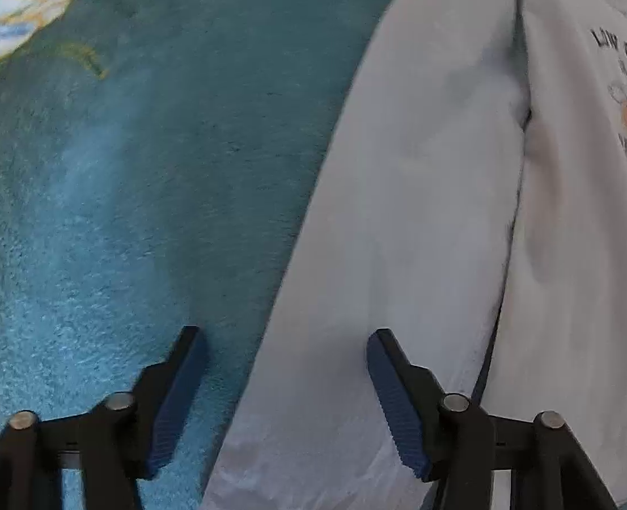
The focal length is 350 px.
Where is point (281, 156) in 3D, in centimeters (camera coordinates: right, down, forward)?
(-1.2, -3.9, 13.4)

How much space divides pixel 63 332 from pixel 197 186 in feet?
0.253

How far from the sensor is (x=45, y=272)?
0.106m

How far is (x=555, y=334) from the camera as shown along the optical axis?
13.7 centimetres

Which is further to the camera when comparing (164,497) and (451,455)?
(164,497)

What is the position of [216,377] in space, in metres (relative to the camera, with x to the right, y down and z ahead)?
(-0.033, 0.043, 0.114)

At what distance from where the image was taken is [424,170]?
0.143 m

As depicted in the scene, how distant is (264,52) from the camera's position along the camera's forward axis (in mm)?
142

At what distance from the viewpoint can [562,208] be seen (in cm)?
14.6

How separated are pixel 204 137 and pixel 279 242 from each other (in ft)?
0.172

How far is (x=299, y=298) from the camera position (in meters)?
0.125

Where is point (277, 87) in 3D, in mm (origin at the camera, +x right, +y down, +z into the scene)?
(-15, -73, 140)

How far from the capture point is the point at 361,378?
0.403 feet

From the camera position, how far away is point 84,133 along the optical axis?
11.9 cm

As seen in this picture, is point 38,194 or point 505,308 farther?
point 505,308

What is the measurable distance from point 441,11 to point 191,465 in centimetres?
24.1

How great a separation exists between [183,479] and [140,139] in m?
0.134

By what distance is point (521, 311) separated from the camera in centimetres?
13.9

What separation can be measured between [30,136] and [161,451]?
143 millimetres

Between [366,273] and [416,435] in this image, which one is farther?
[366,273]

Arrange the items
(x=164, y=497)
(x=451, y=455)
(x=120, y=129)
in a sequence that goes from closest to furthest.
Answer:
(x=451, y=455)
(x=164, y=497)
(x=120, y=129)

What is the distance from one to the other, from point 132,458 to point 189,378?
0.118ft

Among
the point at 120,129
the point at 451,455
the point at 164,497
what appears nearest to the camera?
the point at 451,455
